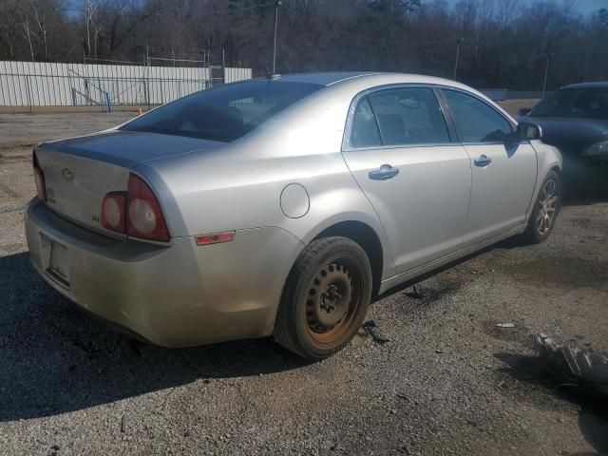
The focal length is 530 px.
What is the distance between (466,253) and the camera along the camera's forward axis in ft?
13.4

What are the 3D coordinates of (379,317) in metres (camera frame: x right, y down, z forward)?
(0.52, 0.61, 3.60)

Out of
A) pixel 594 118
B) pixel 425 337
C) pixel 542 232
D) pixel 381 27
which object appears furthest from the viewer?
pixel 381 27

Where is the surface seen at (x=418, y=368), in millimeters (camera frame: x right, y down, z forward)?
(646, 790, 2969)

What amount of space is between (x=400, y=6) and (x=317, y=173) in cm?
8241

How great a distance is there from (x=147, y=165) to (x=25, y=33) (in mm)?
54555

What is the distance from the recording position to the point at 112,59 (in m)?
55.2

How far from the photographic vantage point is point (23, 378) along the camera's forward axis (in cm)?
272

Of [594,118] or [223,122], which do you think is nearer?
[223,122]

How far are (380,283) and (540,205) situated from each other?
2.53 metres

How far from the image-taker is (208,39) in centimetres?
5941

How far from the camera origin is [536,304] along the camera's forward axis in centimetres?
389

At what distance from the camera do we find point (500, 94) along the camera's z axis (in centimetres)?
5091

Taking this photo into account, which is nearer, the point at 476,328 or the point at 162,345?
the point at 162,345

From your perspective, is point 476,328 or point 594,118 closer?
point 476,328

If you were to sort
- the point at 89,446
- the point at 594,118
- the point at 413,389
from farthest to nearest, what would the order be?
1. the point at 594,118
2. the point at 413,389
3. the point at 89,446

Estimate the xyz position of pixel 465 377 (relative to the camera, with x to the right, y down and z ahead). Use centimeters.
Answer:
(88, 82, 289)

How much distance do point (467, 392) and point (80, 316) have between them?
94.1 inches

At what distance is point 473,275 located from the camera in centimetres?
443

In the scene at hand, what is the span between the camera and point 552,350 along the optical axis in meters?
2.94

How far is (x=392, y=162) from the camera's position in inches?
126

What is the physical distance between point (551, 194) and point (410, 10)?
82.6 metres

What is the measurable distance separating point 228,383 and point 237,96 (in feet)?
5.70
